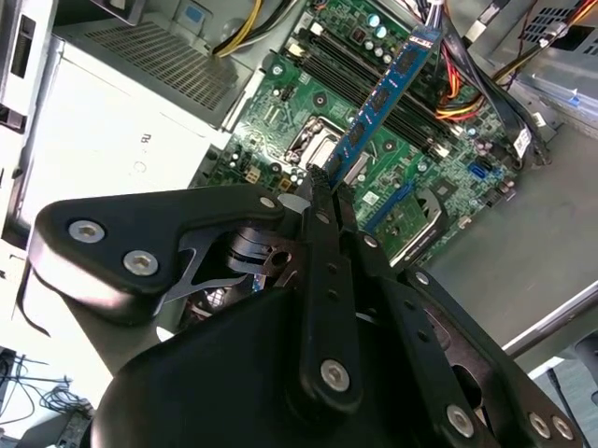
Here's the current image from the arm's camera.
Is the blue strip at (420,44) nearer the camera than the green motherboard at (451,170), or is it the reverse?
The blue strip
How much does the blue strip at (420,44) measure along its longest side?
7.0 centimetres
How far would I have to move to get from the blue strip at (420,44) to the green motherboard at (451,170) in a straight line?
22.3 centimetres
